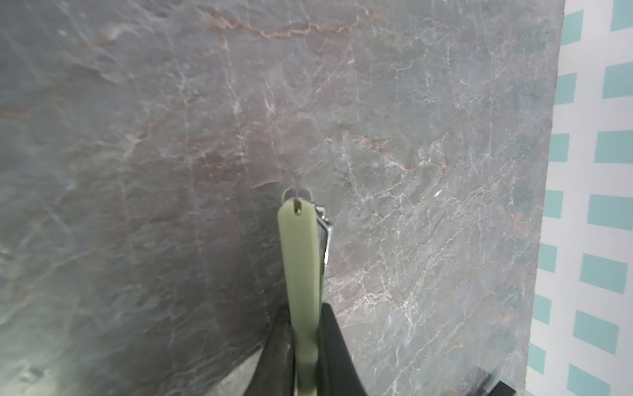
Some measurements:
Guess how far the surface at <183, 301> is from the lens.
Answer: 8.0 centimeters
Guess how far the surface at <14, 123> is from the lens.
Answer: 5.4 centimeters
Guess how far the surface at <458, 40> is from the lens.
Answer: 15.0 centimeters
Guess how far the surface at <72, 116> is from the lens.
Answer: 5.9 centimeters
